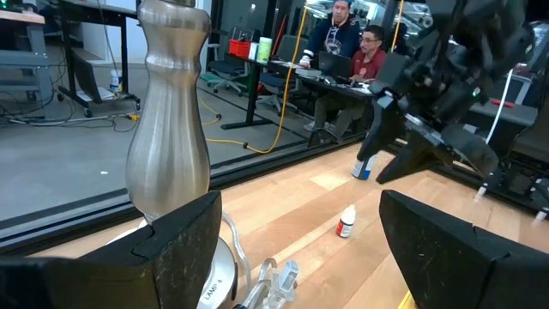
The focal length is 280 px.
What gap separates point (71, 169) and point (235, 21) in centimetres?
310.4

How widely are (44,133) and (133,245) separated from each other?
108.40 inches

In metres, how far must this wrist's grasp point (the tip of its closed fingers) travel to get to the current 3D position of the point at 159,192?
0.099

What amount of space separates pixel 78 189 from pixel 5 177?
0.412m

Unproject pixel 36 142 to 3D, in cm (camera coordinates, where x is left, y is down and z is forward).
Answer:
(176.1, -11.2, 201.1)

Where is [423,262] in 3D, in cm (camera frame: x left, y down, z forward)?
(-4.2, 3.0, 7.8)

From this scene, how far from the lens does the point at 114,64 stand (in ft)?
10.222

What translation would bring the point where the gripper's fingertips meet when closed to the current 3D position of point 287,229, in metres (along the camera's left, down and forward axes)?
(-0.005, 0.079, 0.269)

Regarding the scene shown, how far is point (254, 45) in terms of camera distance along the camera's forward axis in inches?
95.34

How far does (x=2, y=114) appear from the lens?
2.267 m

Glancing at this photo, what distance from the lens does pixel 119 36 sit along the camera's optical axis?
3148mm

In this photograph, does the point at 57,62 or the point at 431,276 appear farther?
the point at 57,62

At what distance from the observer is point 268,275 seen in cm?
29.0

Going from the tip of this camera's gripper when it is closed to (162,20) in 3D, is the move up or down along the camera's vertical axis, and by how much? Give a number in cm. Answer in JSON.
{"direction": "up", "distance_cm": 8.9}

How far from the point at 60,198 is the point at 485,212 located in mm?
1907

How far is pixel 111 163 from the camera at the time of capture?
1.952 meters

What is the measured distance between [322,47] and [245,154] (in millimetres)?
1112

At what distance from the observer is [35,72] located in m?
2.293

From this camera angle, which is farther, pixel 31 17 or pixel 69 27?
pixel 69 27

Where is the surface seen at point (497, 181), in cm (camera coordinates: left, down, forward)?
(-50.0, 5.5, 62.4)

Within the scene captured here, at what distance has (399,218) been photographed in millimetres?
91

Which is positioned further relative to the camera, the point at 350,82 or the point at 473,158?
the point at 350,82

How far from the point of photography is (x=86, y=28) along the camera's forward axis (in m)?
3.157

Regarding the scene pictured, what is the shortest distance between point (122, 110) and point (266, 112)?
1.586 m

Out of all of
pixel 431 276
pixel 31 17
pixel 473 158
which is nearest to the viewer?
pixel 431 276

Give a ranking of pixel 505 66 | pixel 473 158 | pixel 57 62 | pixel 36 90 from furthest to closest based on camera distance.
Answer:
pixel 57 62 > pixel 36 90 > pixel 505 66 > pixel 473 158

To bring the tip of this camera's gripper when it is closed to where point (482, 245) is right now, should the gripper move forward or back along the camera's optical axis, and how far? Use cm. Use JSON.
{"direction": "back", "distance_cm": 4.7}
